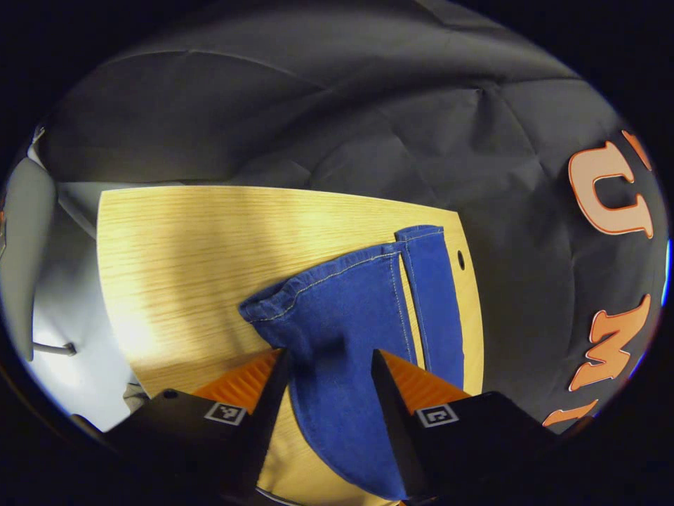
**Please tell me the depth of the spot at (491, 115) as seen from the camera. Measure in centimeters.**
That's 47.3cm.

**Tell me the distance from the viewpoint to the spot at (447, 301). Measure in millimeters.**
382mm.

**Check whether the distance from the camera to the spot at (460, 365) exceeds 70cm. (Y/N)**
N

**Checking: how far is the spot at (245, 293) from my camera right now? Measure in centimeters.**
Looks like 14.4cm.

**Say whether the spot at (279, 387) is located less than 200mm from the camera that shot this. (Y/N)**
Y

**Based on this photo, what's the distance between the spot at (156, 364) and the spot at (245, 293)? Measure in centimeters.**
I'd say 8.6cm.

